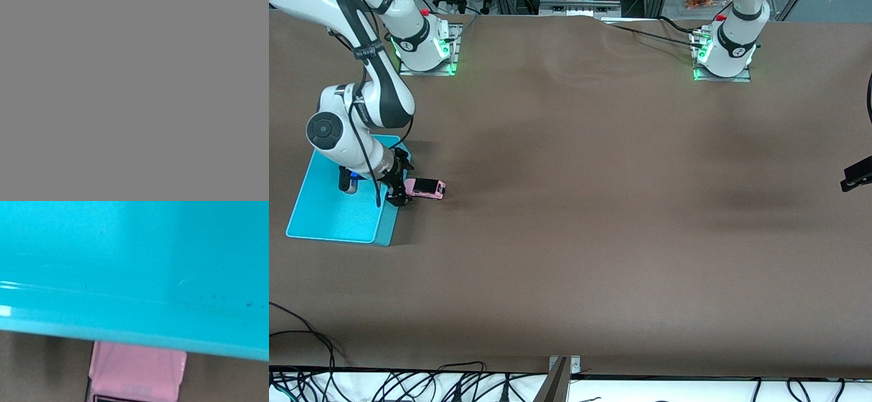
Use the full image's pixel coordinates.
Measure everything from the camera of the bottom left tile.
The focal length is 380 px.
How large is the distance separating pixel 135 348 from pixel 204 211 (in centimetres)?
9.4

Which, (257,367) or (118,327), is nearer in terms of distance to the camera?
(118,327)

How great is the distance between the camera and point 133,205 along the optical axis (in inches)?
8.64

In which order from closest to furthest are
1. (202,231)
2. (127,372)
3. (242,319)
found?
(127,372), (242,319), (202,231)

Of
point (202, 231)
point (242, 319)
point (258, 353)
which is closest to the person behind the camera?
point (258, 353)

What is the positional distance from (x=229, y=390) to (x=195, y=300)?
61 millimetres

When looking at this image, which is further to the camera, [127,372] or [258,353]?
[127,372]

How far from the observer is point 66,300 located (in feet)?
0.60

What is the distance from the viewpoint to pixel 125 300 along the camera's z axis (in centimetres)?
21.2

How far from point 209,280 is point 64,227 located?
0.293 ft

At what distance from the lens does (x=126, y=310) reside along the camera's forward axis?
0.17 metres

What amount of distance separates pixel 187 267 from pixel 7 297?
0.348ft

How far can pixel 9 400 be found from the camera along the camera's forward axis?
8.61 inches

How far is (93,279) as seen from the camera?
21.8 centimetres

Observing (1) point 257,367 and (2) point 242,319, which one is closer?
(2) point 242,319

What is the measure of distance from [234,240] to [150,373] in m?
0.10

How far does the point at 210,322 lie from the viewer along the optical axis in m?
0.17

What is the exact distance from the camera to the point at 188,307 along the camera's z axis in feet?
0.72

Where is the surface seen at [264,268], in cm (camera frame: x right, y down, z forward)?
(7.7, -1.9, 22.9)

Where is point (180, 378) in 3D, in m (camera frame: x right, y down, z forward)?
(0.023, 0.038, 0.185)

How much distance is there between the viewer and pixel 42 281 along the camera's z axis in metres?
0.21

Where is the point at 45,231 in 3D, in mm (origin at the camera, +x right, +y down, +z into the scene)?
(-50, -39, 215)
